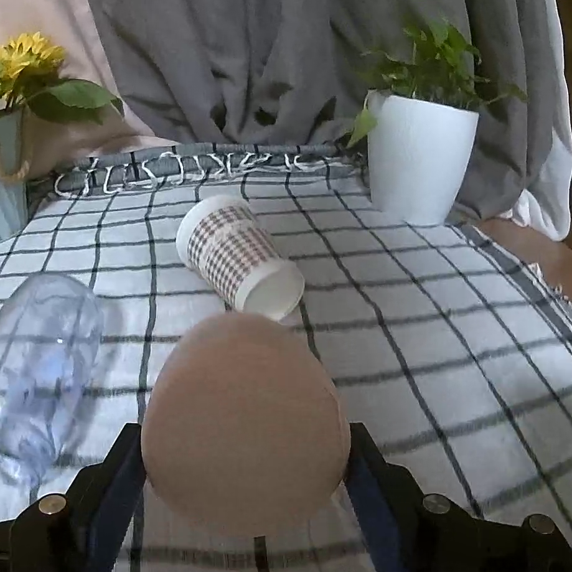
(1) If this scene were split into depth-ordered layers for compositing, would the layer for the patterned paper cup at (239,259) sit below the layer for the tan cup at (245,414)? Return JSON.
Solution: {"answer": "yes"}
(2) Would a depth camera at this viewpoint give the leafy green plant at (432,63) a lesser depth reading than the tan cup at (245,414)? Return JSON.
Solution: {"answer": "no"}
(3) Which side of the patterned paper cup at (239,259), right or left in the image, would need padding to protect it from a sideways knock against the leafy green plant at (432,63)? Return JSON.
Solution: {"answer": "right"}
